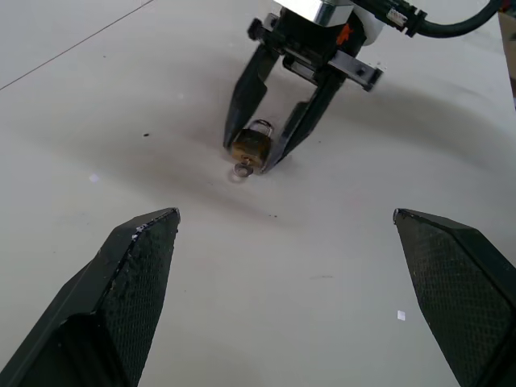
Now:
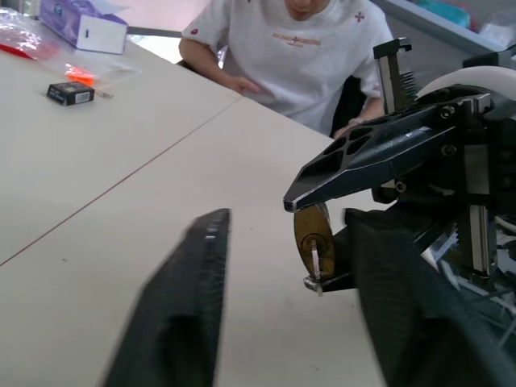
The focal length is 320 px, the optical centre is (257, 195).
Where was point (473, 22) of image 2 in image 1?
out of view
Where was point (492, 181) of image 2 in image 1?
moved
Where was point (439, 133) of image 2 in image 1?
moved
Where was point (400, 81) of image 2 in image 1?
moved
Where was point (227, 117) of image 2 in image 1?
out of view
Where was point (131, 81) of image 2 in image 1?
out of view
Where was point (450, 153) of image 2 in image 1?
moved
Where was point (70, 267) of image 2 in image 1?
[108, 63]
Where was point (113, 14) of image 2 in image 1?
out of view
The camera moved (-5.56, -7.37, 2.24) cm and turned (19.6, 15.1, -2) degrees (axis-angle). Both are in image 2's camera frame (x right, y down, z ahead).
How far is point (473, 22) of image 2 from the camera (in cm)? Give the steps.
Match in image 1: out of view, so can't triangulate
Estimated depth ≈ 121.0 cm
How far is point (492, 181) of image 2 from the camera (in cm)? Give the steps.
Match in image 1: it moved, so can't triangulate
Estimated depth ≈ 11.6 cm
